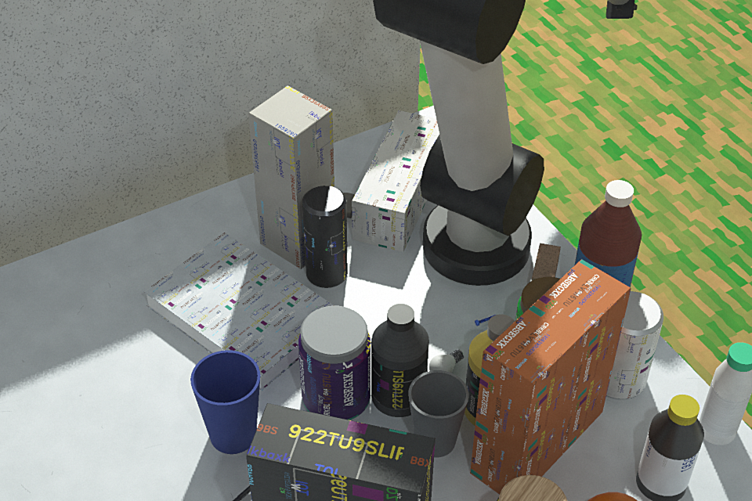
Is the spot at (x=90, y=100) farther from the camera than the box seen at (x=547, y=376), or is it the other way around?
I think the spot at (x=90, y=100).
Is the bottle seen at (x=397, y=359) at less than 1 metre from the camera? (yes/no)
No
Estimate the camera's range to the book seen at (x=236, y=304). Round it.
The depth is 1.5 metres.
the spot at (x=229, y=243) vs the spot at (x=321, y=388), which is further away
It would be the spot at (x=229, y=243).
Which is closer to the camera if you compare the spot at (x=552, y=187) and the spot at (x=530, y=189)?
It looks like the spot at (x=530, y=189) is nearer.
